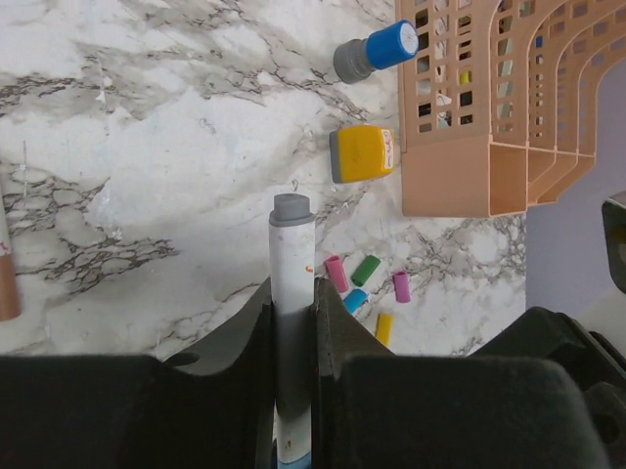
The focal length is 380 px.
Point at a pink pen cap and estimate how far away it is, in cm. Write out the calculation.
Location: (334, 264)
Edge pixels: (331, 256), (341, 292)
Size in pixels = √((341 − 331)² + (292 − 256)²) = 37 px
Actual size ≈ 3.2 cm
Distance from the camera = focal length × actual size / size in pixels = 380 × 3.2 / 37 = 32.9 cm
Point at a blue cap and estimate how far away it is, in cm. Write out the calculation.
Location: (392, 46)
Edge pixels: (367, 55), (417, 35)
Size in pixels = √((417 − 367)² + (55 − 35)²) = 54 px
Actual size ≈ 3.9 cm
Distance from the camera = focal length × actual size / size in pixels = 380 × 3.9 / 54 = 27.4 cm
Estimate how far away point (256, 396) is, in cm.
7.6
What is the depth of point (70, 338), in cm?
20.2
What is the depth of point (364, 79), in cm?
34.1
